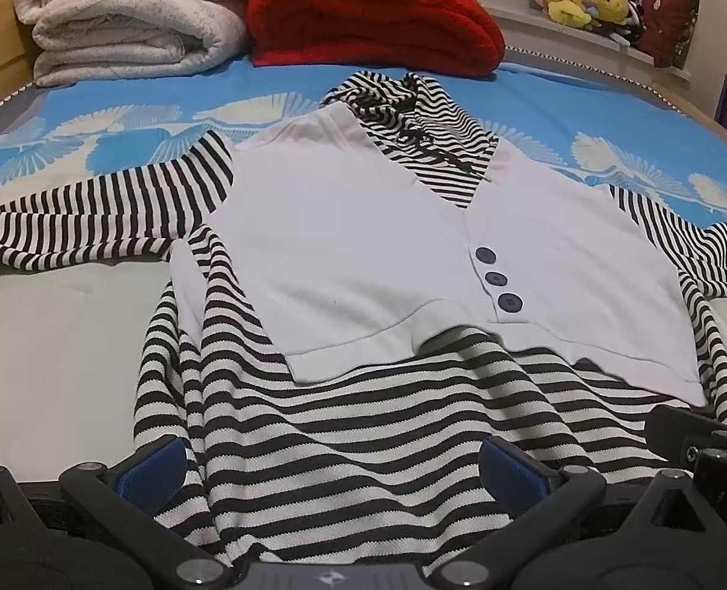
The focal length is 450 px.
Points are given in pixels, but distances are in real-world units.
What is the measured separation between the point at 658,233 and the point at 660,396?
282 mm

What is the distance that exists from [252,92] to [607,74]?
129.8cm

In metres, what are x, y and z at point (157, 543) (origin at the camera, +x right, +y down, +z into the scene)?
(-0.034, 0.040, 0.060)

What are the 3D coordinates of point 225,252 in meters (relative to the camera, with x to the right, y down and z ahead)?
(-0.109, -0.035, 0.342)

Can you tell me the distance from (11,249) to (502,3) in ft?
5.267

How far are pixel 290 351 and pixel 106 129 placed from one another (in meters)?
0.568

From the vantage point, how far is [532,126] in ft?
2.394

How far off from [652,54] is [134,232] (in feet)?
5.850

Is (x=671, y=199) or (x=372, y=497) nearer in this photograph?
(x=372, y=497)

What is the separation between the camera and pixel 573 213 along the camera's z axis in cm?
49.2

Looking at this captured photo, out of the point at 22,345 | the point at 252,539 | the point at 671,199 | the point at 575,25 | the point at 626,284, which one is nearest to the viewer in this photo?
the point at 252,539

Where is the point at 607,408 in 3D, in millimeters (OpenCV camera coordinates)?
(181, 79, 287)

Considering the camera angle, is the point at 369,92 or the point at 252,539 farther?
the point at 369,92

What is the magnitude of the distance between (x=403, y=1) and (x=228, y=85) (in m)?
0.401

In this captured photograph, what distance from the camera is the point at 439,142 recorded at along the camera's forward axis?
59.1 centimetres

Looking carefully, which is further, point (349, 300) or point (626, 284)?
point (626, 284)

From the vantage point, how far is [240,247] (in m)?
0.372

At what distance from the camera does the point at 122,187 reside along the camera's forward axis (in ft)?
1.429

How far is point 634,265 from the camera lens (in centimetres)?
43.2

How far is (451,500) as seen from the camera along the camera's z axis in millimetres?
225

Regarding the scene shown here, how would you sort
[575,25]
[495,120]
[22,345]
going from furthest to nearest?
[575,25] > [495,120] > [22,345]

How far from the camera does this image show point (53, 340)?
293 mm

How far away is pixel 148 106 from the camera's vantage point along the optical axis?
683 mm
